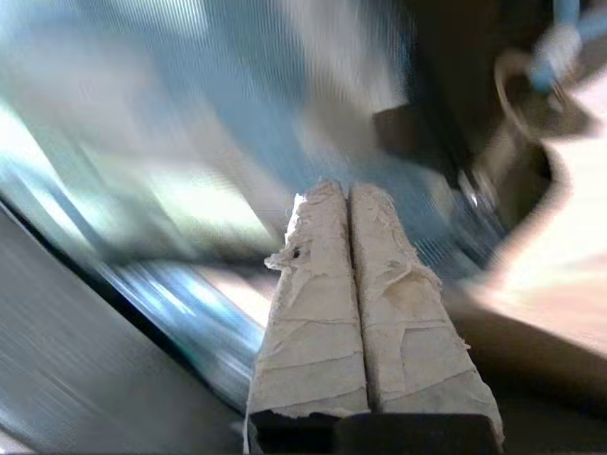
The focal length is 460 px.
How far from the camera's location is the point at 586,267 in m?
0.355

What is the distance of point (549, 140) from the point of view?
302mm

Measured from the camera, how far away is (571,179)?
1.010 feet

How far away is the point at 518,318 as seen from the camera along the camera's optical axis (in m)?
0.429

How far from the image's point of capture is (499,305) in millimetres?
430

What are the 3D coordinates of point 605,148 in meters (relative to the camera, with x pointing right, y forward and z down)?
(0.190, 0.283, -0.050)

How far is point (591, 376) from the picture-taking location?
0.443 m

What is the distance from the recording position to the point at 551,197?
0.322 meters

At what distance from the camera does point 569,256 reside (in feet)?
1.161

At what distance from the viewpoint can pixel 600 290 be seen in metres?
0.364

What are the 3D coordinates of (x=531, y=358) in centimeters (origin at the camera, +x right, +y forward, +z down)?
(23.3, 46.4, 13.4)

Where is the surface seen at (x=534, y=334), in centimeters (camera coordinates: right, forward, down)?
(22.2, 43.6, 10.3)
